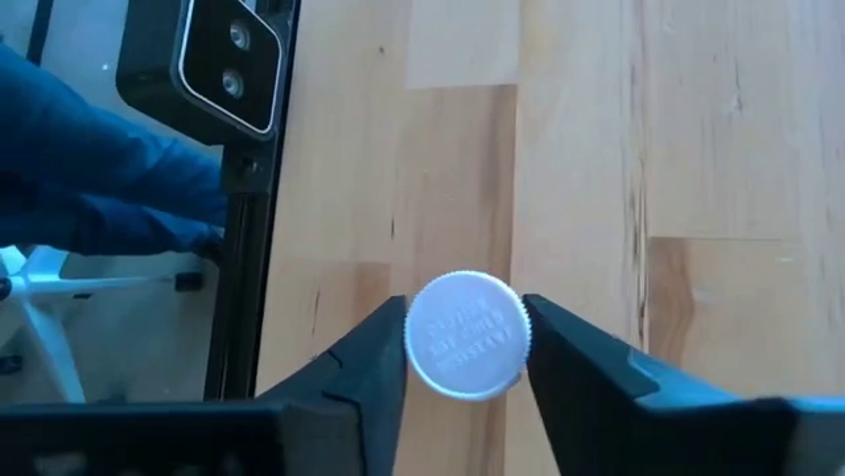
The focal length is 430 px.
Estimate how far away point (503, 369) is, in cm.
8.7
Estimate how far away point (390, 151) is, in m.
0.166
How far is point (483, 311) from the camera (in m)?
0.089
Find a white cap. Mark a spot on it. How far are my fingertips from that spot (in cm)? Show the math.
Where the fingertips would meet: pixel (472, 311), depth: about 10.9 cm
White cap: pixel (468, 324), depth: about 8.8 cm
Ahead = object depth - fingertip depth = 8.8 - 10.9 = -2.1 cm
Right of the fingertips: about -0.3 cm
Down from the fingertips: about -0.1 cm
Total distance = sqrt(ahead^2 + right^2 + down^2) = sqrt((-2.1)^2 + (-0.3)^2 + (-0.1)^2) = 2.1 cm
